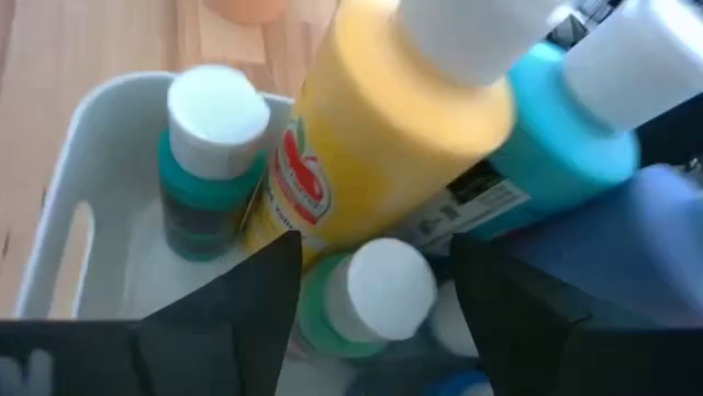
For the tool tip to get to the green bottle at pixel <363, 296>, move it 0.007 meters left, 0.001 meters down and 0.017 meters back.
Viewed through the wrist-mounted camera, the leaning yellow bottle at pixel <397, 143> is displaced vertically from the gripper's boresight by 0.041 meters up.
